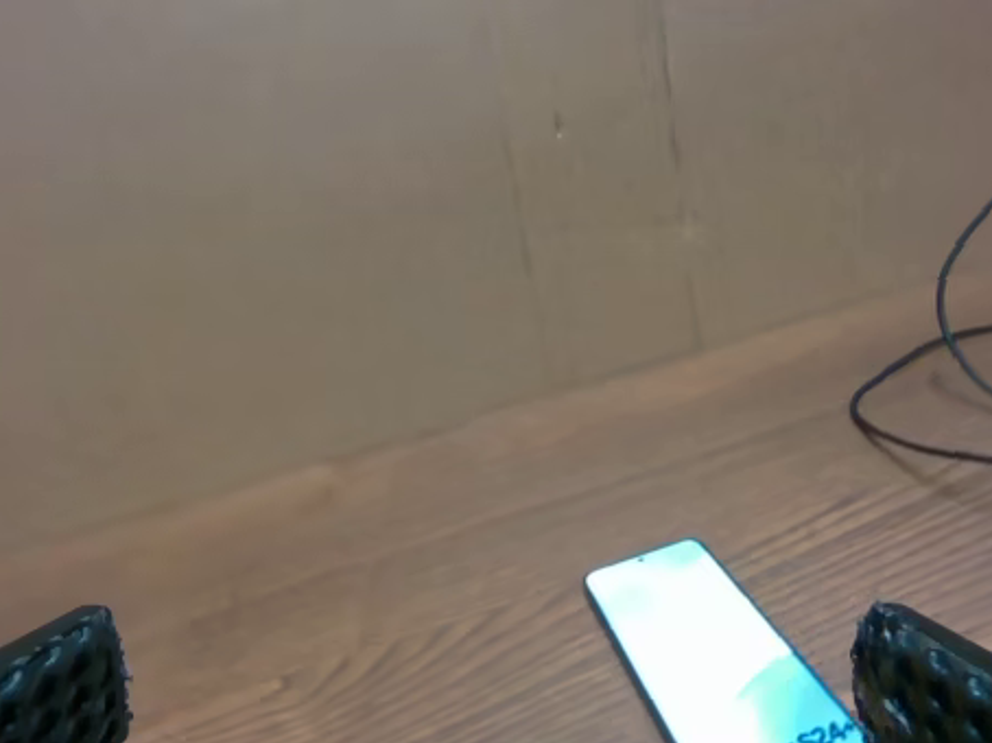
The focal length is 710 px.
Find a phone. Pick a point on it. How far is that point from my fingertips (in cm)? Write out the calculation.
Where the fingertips would meet: pixel (459, 646), depth ≈ 9.5 cm
Phone: pixel (759, 724), depth ≈ 31.0 cm
Ahead = object depth - fingertip depth = 31.0 - 9.5 = 21.5 cm
Right of the fingertips ≈ 12.9 cm
Down from the fingertips ≈ 11.1 cm
Straight-line distance = √(ahead² + right² + down²) = √(21.5² + 12.9² + 11.1²) = 27.4 cm
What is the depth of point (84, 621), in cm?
8.4
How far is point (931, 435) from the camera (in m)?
0.473
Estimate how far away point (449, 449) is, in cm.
61.3
